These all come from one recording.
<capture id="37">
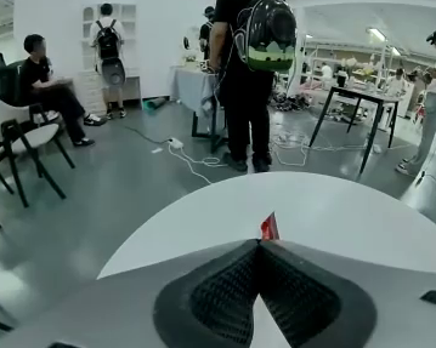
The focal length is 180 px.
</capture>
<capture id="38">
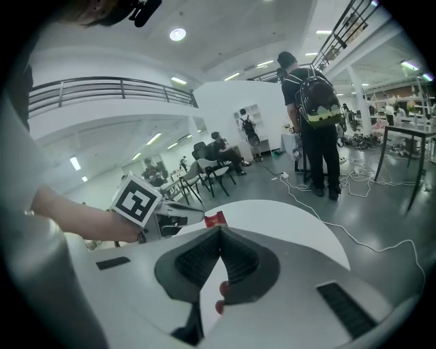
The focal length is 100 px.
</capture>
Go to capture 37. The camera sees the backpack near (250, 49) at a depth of 0.9 m.
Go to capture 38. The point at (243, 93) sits 3.4 m from the camera.
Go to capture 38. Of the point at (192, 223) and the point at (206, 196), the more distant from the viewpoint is the point at (206, 196).
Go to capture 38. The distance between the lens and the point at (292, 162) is 2.3 m.
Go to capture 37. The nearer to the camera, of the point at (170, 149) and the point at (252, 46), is the point at (252, 46).
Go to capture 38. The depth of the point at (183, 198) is 2.9 m.
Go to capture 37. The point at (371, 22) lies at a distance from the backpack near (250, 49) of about 5.1 m.
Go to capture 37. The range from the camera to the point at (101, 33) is 2.1 m.
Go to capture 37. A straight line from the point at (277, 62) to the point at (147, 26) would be 3.5 m long.
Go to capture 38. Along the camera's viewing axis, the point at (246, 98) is 3.4 m out.
